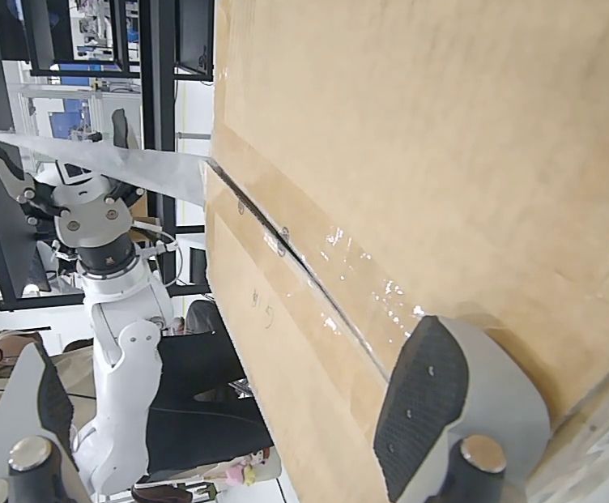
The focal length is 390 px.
camera to the point at <266, 328> longer than camera to the point at <325, 406>? Answer: yes
depth from camera for the point at <99, 264> Answer: 39.8 centimeters
Depth reading at the point at <319, 36>? Answer: 16.0 centimeters
